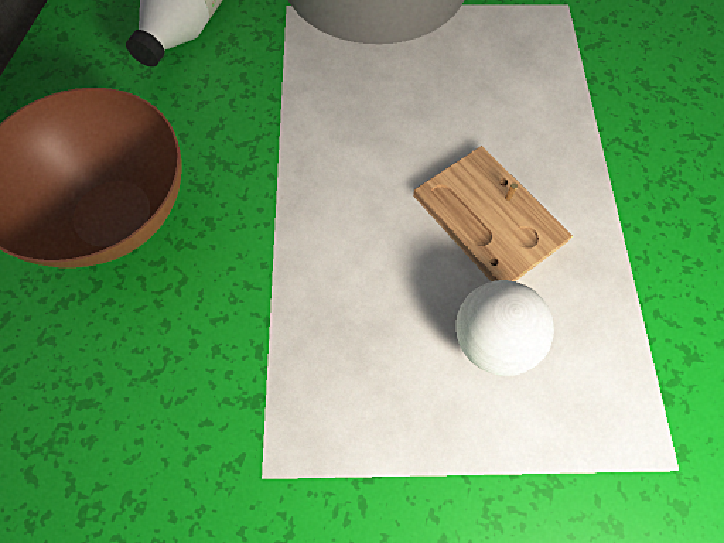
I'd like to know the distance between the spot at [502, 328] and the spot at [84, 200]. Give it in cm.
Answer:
35
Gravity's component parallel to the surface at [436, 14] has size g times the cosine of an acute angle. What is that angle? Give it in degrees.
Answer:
8
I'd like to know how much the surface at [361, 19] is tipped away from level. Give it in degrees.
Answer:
83
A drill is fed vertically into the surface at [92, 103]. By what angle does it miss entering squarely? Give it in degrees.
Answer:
73
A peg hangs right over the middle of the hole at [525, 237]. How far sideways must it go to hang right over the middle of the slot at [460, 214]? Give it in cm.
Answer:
5
